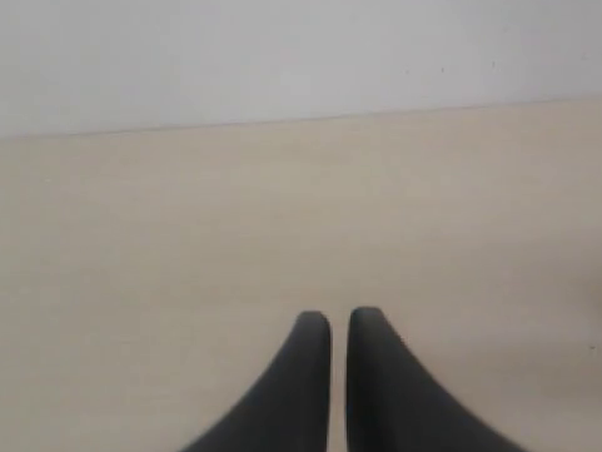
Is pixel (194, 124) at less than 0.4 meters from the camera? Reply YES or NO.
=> NO
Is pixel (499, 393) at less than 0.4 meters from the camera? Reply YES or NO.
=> YES
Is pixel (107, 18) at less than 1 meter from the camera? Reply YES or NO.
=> YES
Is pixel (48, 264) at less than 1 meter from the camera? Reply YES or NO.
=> YES
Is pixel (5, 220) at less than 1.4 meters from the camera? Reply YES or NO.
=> YES
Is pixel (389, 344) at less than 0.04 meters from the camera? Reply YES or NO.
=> NO
